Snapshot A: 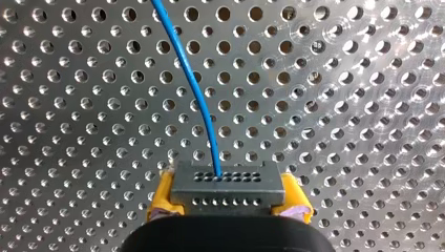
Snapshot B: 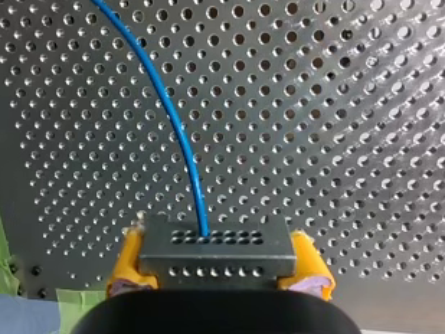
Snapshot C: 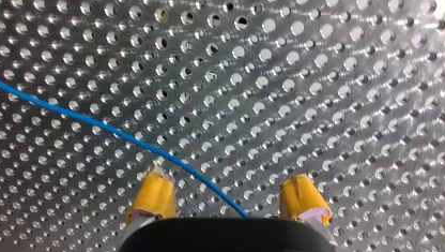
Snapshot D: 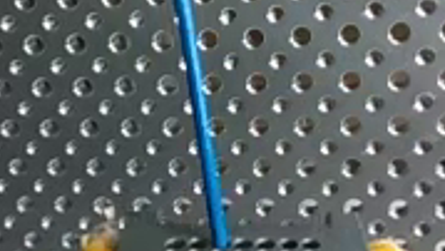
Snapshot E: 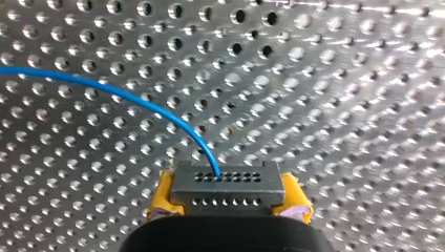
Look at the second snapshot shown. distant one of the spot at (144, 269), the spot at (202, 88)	The spot at (202, 88)
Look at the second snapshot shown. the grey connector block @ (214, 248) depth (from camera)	11.2 cm
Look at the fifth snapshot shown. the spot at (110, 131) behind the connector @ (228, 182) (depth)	12.4 cm
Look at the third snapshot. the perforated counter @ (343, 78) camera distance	23.3 cm
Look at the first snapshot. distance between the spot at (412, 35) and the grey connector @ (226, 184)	16.2 cm
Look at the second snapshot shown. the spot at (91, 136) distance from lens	40.0 cm
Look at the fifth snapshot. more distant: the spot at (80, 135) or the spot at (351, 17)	The spot at (80, 135)
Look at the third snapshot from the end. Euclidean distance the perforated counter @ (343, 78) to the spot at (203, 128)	11.3 cm
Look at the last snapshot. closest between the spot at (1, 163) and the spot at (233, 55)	The spot at (233, 55)
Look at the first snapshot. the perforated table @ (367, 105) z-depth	22.3 cm
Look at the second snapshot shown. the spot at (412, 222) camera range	37.4 cm
